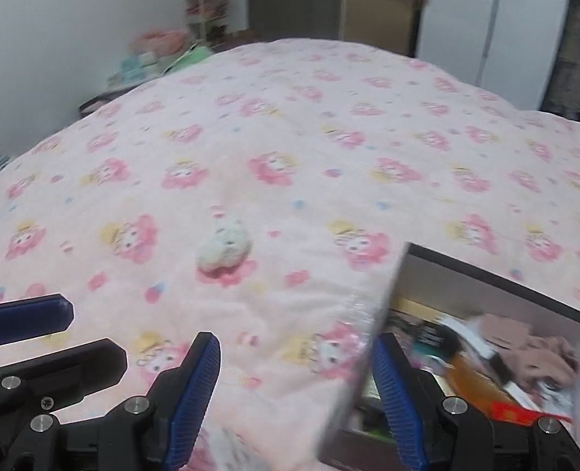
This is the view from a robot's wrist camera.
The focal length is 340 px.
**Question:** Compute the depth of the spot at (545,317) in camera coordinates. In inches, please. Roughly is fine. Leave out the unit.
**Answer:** 13

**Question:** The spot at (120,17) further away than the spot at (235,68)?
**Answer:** yep

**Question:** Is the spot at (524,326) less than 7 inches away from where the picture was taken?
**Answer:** nope

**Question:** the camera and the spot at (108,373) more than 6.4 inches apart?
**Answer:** nope

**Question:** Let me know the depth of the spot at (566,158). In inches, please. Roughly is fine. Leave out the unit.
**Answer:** 28

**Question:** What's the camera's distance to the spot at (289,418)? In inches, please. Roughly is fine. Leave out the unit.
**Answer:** 12

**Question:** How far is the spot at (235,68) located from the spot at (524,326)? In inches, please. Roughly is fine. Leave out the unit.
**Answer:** 40

